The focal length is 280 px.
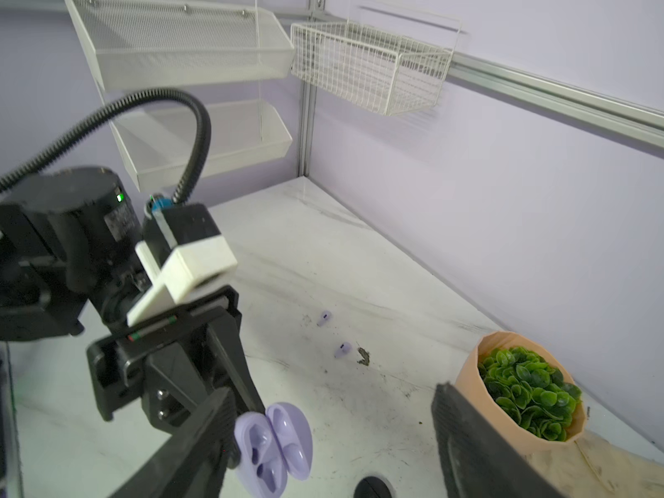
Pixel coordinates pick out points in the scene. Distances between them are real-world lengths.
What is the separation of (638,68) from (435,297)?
0.44 meters

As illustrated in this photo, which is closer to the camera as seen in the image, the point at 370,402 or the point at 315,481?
the point at 315,481

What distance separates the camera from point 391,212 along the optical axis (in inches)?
28.75

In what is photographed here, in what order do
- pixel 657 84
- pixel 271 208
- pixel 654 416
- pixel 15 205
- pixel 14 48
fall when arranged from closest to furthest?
pixel 15 205 → pixel 657 84 → pixel 14 48 → pixel 654 416 → pixel 271 208

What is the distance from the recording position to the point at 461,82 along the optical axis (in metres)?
0.50

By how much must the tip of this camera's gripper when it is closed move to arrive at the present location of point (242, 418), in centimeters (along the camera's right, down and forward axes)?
(-5.5, 5.2, 8.4)

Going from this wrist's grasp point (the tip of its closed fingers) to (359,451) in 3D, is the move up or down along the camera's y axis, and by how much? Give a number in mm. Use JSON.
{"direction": "down", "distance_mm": 218}

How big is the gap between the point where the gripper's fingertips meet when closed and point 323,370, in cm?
40.3

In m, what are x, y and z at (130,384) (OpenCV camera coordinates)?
(-0.127, 0.079, 0.177)

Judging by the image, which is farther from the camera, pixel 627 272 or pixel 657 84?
pixel 627 272

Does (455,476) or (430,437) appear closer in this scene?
(455,476)

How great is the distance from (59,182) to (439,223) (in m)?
0.62

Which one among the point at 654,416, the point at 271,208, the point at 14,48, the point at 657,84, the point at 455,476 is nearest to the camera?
the point at 455,476

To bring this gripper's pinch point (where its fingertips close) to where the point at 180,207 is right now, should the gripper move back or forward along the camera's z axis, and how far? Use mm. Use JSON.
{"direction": "forward", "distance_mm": 67}

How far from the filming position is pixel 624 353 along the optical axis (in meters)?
0.46

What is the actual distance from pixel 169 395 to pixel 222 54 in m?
0.48

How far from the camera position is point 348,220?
773mm

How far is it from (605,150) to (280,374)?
571 millimetres

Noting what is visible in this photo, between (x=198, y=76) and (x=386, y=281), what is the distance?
0.52m

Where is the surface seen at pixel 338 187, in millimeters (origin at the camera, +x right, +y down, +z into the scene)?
(18, -179, 853)

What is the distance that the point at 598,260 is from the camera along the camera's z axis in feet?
1.45

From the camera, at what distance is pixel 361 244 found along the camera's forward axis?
2.326 feet

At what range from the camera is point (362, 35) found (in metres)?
0.59

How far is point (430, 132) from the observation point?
0.58 meters

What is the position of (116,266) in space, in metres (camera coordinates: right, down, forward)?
(-0.169, 0.012, 0.219)

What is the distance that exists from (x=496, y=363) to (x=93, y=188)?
0.50 m

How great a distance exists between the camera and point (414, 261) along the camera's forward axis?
2.257 ft
